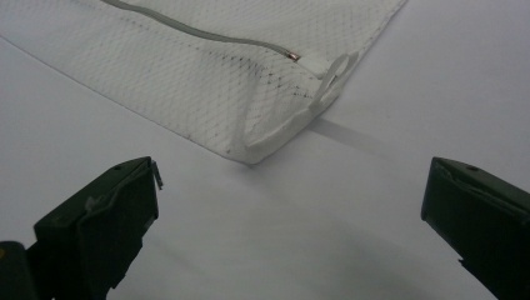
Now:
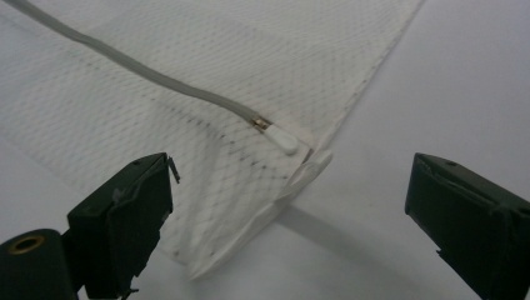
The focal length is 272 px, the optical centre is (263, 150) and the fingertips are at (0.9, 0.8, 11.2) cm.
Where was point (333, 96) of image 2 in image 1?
[353, 39]
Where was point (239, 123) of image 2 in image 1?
[275, 55]
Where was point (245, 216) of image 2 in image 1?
[286, 115]
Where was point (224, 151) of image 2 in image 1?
[264, 76]
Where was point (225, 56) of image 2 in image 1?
[257, 16]
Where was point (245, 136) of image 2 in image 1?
[281, 65]
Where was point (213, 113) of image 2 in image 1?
[252, 51]
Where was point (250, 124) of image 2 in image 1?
[285, 55]
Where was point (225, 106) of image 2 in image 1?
[262, 45]
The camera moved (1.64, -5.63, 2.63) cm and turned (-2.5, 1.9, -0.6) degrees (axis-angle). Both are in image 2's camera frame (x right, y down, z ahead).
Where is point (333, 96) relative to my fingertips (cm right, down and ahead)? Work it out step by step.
Match in image 1: (353, 39)
Lens distortion: small
With the camera's turn undone = (353, 39) rotated by (2.5, -1.9, 0.6) degrees = (346, 27)
Disparity in y = 27 - 96 = -69 px
Pixels from centre = 27 - 150 = -123 px
Depth = (focal length * move down - pixels from centre * move ahead) / disparity = (272 * (-5.63) - (-123) * 2.63) / (-69) = (-1531.36 - (-323.49)) / (-69) = -1207.87 / (-69) = 17.5 cm
Right of the camera = (x - centre x) * depth / focal length = (333 - 263) * 17.5 / 272 = 4.5 cm
Down from the camera = (y - centre y) * depth / focal length = (96 - 150) * 17.5 / 272 = -3.5 cm
From the fingertips = (right, down, depth) - fingertips = (4.5, -3.5, 17.5) - (0.9, 0.8, 11.2) = (3.6, -4.3, 6.3) cm
Would the fingertips close on that exact spot? no
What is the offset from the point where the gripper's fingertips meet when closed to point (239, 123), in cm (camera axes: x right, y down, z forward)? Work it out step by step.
Match in image 1: (275, 55)
Lens distortion: small
With the camera's turn undone = (275, 55) rotated by (2.5, -1.9, 0.6) degrees = (267, 42)
Disparity in y = 42 - 123 = -81 px
Pixels from centre = 42 - 150 = -108 px
Depth = (focal length * move down - pixels from centre * move ahead) / disparity = (272 * (-5.63) - (-108) * 2.63) / (-81) = (-1531.36 - (-284.04)) / (-81) = -1247.32 / (-81) = 15.4 cm
Right of the camera = (x - centre x) * depth / focal length = (239 - 263) * 15.4 / 272 = -1.4 cm
Down from the camera = (y - centre y) * depth / focal length = (123 - 150) * 15.4 / 272 = -1.5 cm
From the fingertips = (right, down, depth) - fingertips = (-1.4, -1.5, 15.4) - (0.9, 0.8, 11.2) = (-2.3, -2.3, 4.2) cm
Would the fingertips close on that exact spot? no
